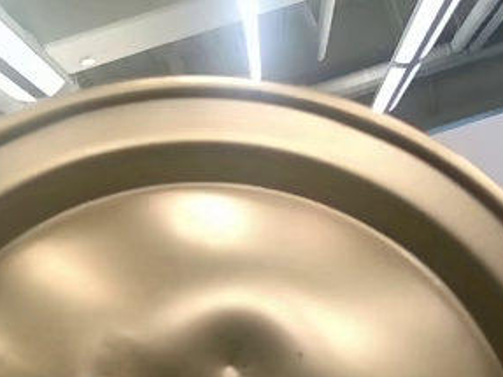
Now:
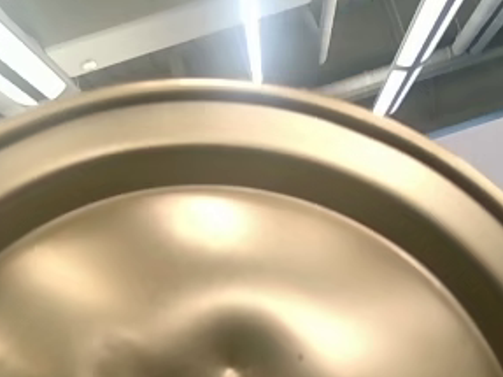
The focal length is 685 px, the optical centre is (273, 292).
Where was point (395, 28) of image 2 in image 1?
[394, 25]
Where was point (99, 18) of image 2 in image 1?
[97, 14]
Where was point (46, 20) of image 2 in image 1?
[44, 16]
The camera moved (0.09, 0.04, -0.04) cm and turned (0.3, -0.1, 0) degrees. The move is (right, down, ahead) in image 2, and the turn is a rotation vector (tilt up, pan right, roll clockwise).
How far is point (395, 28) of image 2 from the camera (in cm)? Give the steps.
Match in image 1: (394, 25)
Lens distortion: small
Corrected for the turn = (394, 25) rotated by (-0.3, 0.1, 0) degrees = (395, 29)
Shift in y = 29 - 28 = 1 px, too small to triangulate
Estimated depth ≈ 326.7 cm
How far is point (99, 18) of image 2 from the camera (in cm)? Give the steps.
Match in image 1: (97, 14)
Lens distortion: small
Corrected for the turn = (97, 14) rotated by (-0.3, 0.1, 0) degrees = (99, 18)
Shift in x = 99 - 99 = 0 px, too small to triangulate
Estimated depth ≈ 248.4 cm
